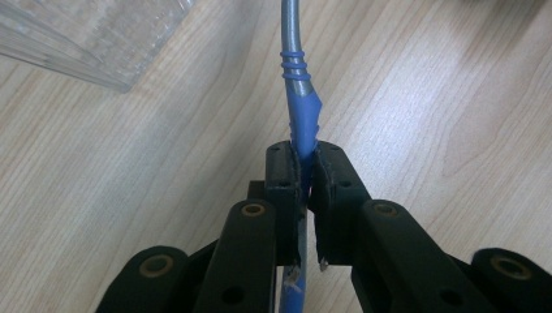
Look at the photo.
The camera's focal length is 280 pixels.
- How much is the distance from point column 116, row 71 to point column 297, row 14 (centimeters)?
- I'd say 8.4 centimeters.
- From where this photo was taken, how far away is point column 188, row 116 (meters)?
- Around 0.143 meters.
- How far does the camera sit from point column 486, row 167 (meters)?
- I'd estimate 0.148 meters.
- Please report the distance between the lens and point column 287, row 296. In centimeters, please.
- 9.3 centimeters from the camera.
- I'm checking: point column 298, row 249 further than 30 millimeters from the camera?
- Yep
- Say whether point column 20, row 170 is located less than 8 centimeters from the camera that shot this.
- Nope
